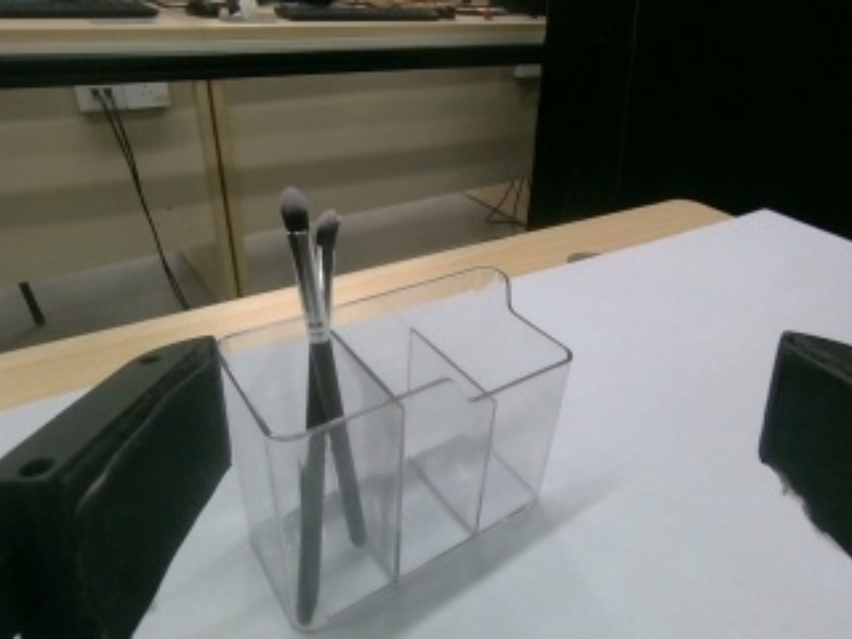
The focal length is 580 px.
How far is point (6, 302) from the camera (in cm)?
161.6
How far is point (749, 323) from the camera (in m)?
0.43
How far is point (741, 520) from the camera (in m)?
0.28
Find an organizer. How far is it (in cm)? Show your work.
Position in the image: (419, 350)
Opposite edges: (369, 300), (440, 554)
Apparent size = √((440 − 369)² + (554 − 300)²) = 264 px
Real size ≈ 11.1 cm
Depth = focal length × real size / apparent size = 580 × 11.1 / 264 = 24.4 cm
